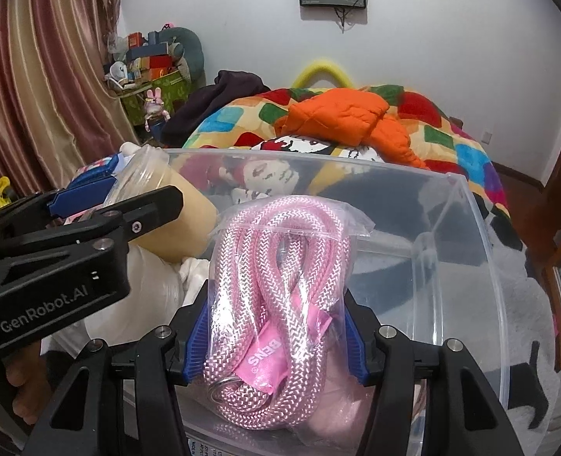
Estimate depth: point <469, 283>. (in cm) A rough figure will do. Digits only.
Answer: 10
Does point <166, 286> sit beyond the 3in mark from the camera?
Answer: Yes.
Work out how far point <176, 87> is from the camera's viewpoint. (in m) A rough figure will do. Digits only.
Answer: 1.35
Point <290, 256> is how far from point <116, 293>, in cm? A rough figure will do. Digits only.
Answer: 7
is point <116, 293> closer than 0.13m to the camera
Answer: Yes.
